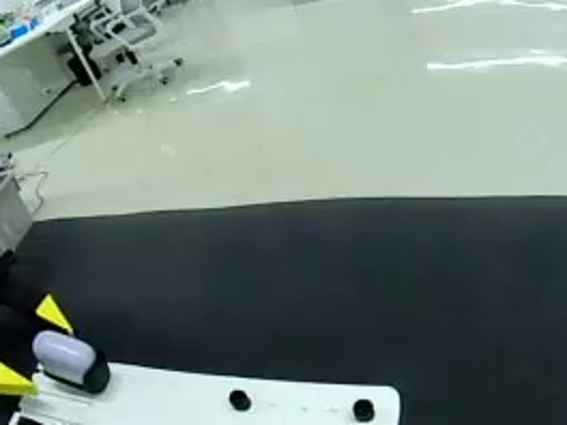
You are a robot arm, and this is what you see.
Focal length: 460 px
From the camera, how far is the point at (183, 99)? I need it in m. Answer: About 2.749 meters
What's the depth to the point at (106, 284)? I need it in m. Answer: About 0.405 meters
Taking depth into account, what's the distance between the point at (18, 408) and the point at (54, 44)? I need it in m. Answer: About 4.221 meters
